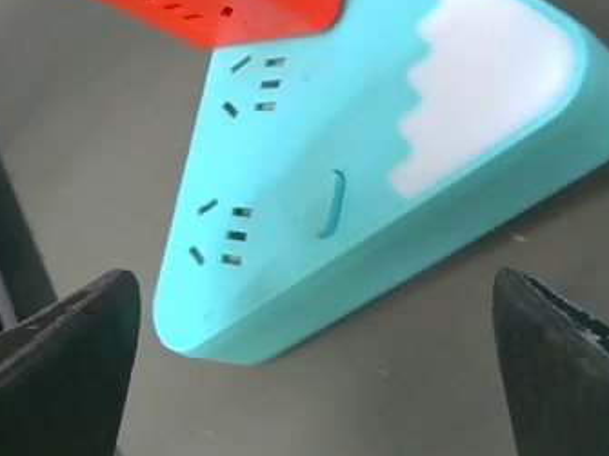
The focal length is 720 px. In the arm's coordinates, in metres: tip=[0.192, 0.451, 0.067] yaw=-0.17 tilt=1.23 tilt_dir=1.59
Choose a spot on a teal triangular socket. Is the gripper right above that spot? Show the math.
Teal triangular socket: pixel (389, 186)
Where the gripper would land: (410, 318)
Gap right in the picture ≈ 0.014 m (as if seen from straight overhead; perspective puts the point's pixel left of the landing spot)
Gap up in the picture ≈ 0.022 m
Picture right, in the arm's axes = (cos(yaw), sin(yaw)) = (cos(-0.17), sin(-0.17)) = (0.986, -0.169)
Picture up, in the arm's axes = (-sin(yaw), cos(yaw)) = (0.169, 0.986)
Move = gap right × picture right + gap up × picture up = 0.014 × (0.986, -0.169) + 0.022 × (0.169, 0.986) = (0.018, 0.019) m
Target = tip + move = (0.192, 0.451) + (0.018, 0.019) = (0.210, 0.470) m
Distance to move = √(0.018² + 0.019²) = 0.026 m
Lined up (within 0.02 m)? 0.026 ≥ 0.02, so no
